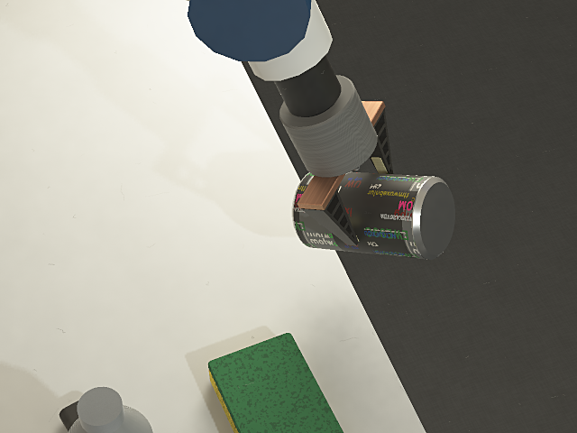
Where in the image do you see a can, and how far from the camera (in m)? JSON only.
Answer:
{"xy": [385, 216], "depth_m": 0.921}

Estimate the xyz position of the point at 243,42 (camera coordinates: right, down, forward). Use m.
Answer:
(-0.031, -0.119, 0.806)

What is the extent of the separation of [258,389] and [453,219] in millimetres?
208

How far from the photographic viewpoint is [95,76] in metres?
1.22

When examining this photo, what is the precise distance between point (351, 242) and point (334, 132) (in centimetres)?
10.7

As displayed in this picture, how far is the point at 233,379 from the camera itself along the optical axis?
94.3cm

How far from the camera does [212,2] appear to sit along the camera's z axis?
30.75 inches

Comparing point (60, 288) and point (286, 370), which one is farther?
point (60, 288)

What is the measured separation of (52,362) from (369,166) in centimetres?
145.7

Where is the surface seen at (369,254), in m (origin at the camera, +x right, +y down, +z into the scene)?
(0.153, 0.073, 2.232)

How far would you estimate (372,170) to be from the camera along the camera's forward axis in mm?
2373

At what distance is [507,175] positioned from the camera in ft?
7.74

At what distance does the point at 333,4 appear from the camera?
106.91 inches

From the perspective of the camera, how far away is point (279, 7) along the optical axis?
0.78m

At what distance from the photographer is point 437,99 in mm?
2504

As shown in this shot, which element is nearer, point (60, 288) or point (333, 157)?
point (333, 157)

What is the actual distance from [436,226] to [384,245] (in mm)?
44

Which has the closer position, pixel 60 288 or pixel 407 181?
pixel 407 181
